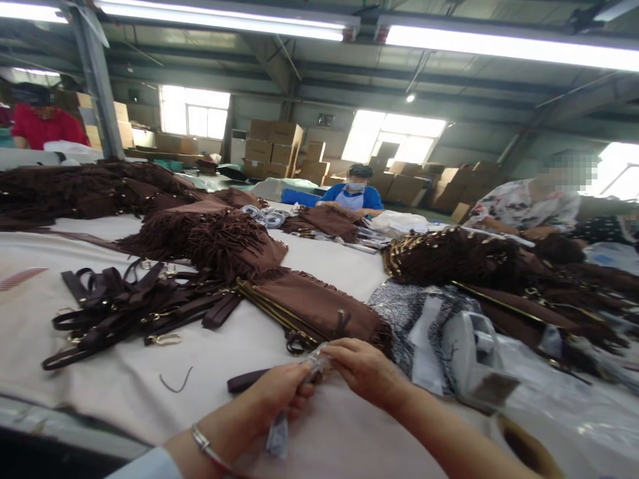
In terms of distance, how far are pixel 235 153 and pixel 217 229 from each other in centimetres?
788.5

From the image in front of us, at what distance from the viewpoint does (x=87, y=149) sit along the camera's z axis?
146.0 cm

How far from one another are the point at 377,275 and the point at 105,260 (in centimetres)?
90.9

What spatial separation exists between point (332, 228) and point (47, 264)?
102.4 centimetres

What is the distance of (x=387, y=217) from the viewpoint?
4.895ft

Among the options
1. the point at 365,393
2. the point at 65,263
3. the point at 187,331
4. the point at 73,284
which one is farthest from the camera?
the point at 65,263

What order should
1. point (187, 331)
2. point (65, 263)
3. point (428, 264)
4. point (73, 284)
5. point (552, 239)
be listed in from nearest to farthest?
point (187, 331) < point (73, 284) < point (65, 263) < point (428, 264) < point (552, 239)

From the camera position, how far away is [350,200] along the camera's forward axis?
72.01 inches

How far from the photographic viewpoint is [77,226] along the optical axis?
2.517ft

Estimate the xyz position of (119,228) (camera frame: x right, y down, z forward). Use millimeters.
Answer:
(-780, -56, 813)

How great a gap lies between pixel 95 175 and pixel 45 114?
158.3 centimetres

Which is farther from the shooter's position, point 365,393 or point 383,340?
point 383,340

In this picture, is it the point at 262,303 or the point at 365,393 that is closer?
the point at 365,393

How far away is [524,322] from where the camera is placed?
0.644 metres

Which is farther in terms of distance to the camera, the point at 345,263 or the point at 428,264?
the point at 345,263

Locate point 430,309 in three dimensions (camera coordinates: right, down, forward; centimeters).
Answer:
(28.9, 24.5, 62.0)

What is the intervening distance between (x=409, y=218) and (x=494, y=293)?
0.841m

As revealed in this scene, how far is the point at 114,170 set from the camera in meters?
0.977

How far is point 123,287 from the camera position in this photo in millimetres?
475

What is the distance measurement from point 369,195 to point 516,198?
2.992 ft

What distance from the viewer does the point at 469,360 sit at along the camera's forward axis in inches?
17.76

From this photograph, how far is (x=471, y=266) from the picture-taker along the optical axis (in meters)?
0.795

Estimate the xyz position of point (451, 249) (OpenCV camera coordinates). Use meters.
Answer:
(0.437, 0.045, 0.800)
